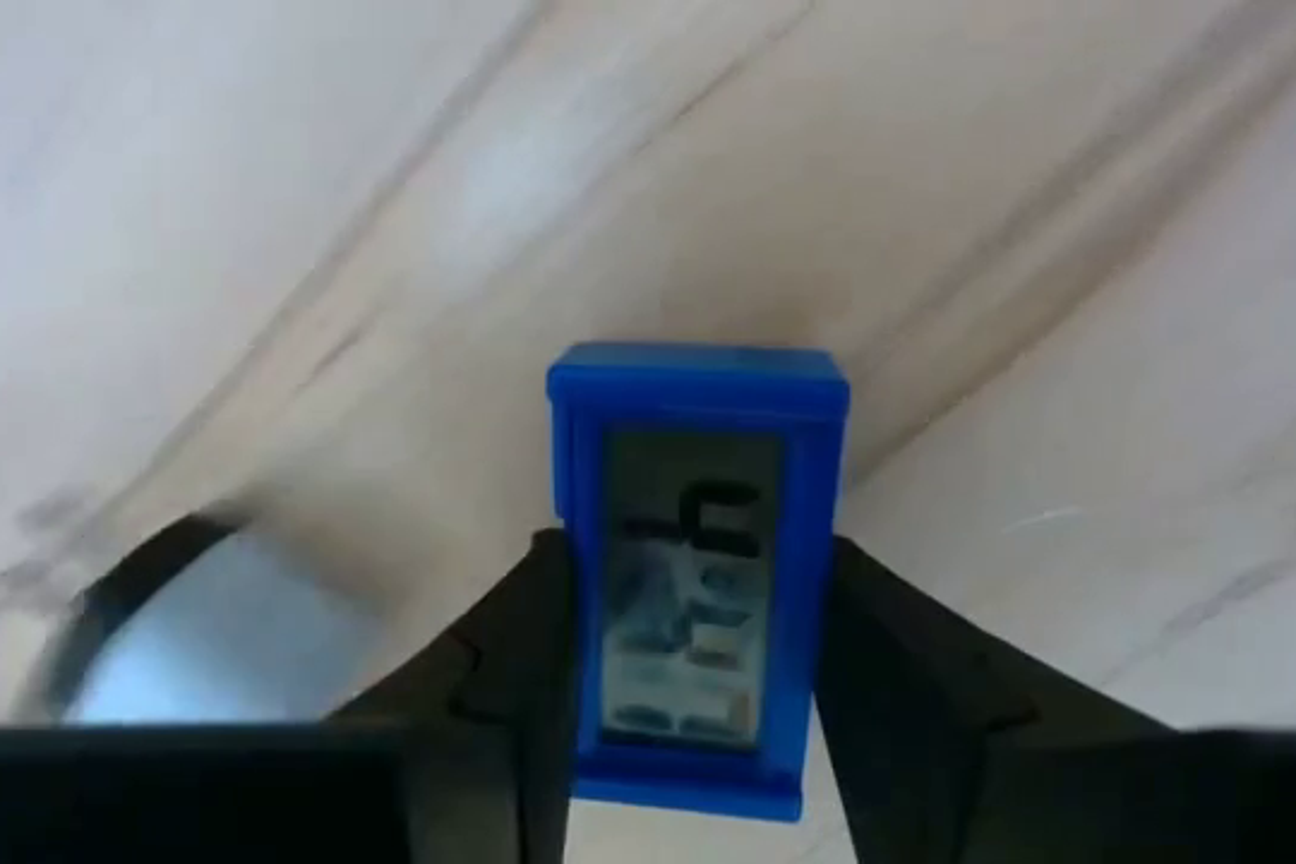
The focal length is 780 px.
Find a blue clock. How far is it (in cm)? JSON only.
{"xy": [699, 428], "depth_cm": 8.8}
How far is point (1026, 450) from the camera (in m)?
0.102
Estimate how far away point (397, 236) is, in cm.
10.5
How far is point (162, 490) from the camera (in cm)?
12.4
